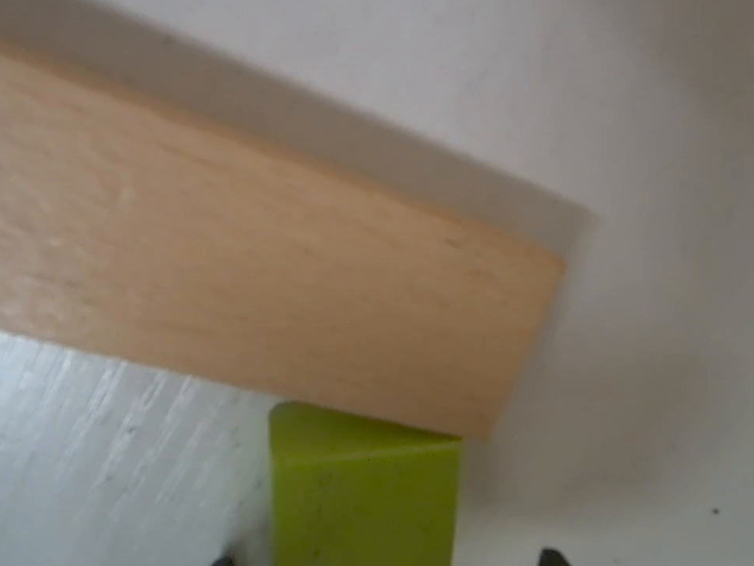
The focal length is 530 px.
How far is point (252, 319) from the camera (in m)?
0.07
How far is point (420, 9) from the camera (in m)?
0.07
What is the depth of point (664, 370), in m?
0.11
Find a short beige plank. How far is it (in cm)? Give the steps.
Position in the image: (2, 195)
Endpoints: (92, 350), (181, 113)
Apparent span = √((181 − 92)² + (350 − 113)²) = 253 px
Real span ≈ 3.1 cm
Distance = focal length × real span ÷ apparent span = 530 × 3.1 ÷ 253 = 6.5 cm
